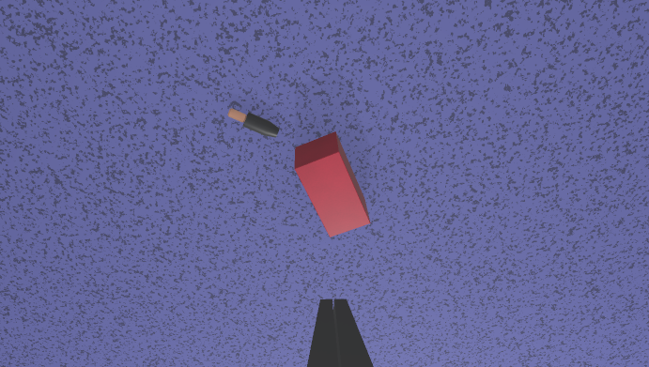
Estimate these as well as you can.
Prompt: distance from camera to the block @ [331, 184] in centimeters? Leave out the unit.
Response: 25.0

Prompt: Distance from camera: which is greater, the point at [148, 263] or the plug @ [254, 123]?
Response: point at [148, 263]

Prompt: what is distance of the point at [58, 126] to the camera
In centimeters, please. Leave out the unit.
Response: 25.4

